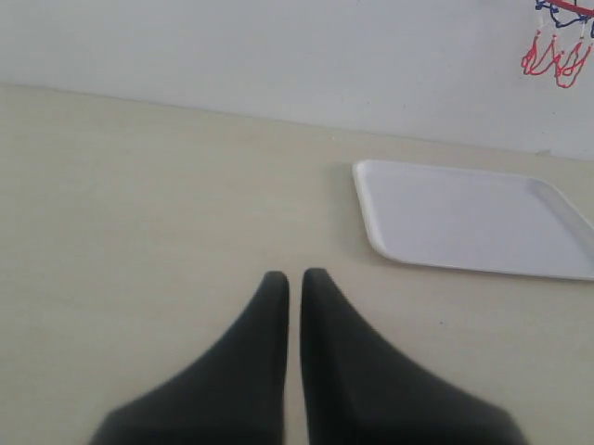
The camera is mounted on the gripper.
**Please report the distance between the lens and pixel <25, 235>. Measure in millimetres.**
401

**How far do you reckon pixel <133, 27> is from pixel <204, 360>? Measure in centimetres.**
63.4

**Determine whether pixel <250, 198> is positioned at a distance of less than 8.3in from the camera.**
no

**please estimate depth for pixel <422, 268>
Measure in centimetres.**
43.2

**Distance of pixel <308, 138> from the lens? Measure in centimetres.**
64.6

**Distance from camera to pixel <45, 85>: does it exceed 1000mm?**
no

